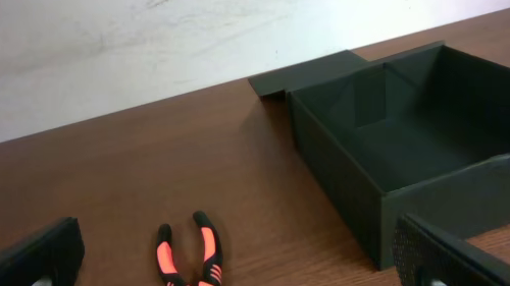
Determine how far the end effector tips are from the orange-handled pliers at (210, 283). Answer in m. Leave out the unit.
Answer:
0.191
